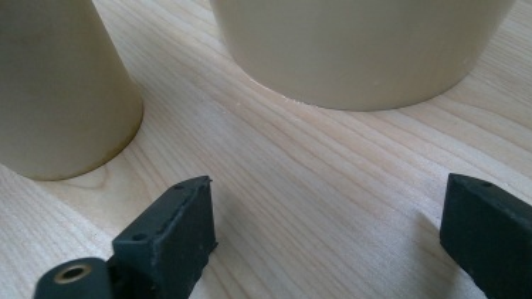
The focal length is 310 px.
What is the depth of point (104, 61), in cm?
10.1
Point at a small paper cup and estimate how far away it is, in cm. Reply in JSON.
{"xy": [57, 85], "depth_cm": 8.8}
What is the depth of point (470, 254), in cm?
7.6
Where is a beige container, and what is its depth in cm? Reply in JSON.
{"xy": [362, 48], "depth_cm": 10.3}
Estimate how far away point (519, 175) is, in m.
0.114
